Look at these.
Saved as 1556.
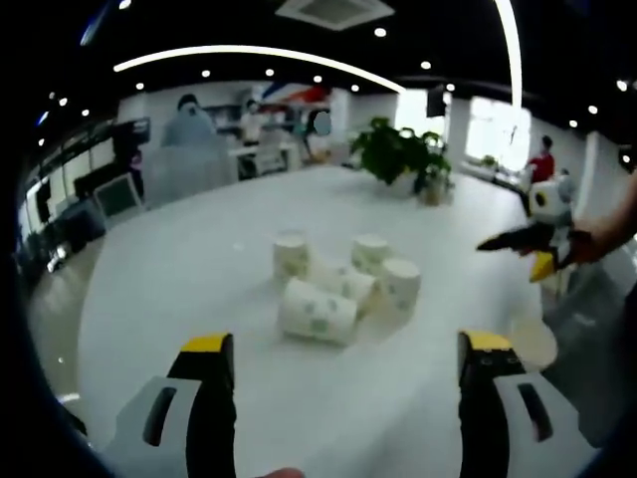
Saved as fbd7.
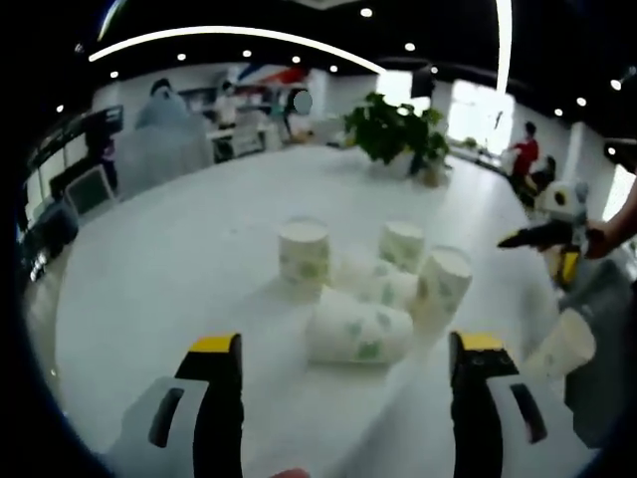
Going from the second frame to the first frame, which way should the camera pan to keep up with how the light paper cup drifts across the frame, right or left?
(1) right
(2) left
1
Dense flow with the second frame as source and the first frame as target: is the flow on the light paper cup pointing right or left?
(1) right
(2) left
1
